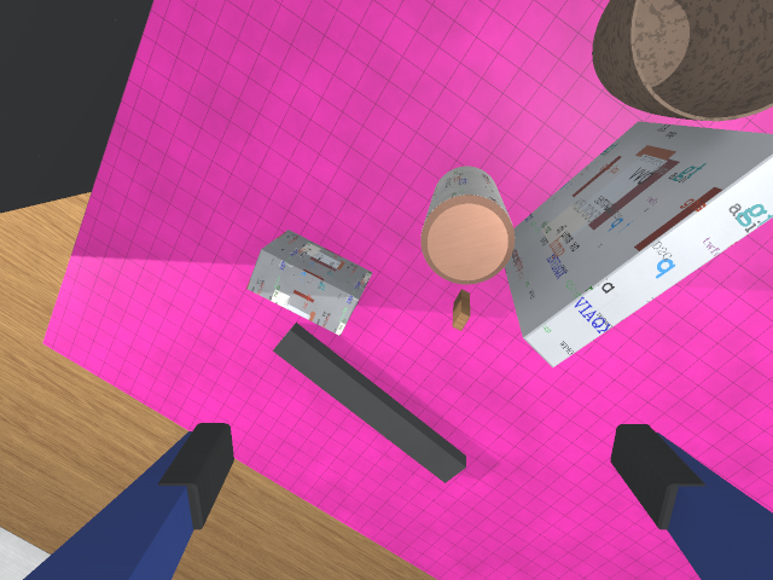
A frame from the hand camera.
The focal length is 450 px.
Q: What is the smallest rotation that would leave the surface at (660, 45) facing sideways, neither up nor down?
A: 90°
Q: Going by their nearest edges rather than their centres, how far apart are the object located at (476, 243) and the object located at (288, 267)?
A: 80 mm
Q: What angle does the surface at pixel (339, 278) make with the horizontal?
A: 90°
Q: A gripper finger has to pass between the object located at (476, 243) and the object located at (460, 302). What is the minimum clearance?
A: 55 mm
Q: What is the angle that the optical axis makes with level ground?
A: 66°
